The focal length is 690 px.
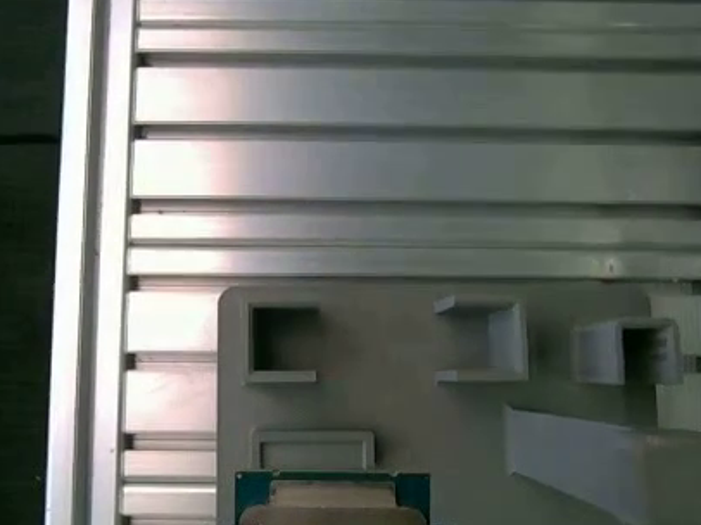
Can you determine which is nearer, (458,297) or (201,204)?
(458,297)

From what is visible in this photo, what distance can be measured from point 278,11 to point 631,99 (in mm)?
194

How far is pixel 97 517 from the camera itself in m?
0.323

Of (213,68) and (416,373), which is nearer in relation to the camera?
(416,373)

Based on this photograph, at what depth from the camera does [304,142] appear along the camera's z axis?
0.361 meters

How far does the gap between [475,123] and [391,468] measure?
183 millimetres

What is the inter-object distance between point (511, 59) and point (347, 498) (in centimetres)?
28.8

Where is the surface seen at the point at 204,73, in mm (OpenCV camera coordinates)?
(-78, -100, 362)

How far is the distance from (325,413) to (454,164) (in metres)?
0.145

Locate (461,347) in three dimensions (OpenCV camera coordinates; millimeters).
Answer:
(55, 43, 345)

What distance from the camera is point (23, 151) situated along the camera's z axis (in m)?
1.197

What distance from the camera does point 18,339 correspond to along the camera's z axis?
1.141m

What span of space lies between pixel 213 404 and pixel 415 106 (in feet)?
0.615

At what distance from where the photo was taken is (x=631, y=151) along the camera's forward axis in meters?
0.376

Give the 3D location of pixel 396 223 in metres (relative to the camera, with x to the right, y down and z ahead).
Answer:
(0.023, -0.020, 0.360)

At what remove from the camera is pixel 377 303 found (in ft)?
1.133

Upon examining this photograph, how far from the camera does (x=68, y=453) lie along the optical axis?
0.325m

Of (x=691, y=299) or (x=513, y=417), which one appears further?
(x=691, y=299)

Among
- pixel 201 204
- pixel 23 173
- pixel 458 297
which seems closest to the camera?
pixel 458 297

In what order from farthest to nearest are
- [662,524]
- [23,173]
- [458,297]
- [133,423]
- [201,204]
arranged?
1. [23,173]
2. [201,204]
3. [133,423]
4. [458,297]
5. [662,524]

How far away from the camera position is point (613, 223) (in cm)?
37.0

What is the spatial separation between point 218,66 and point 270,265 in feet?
0.367

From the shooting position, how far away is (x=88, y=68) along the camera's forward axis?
0.355m
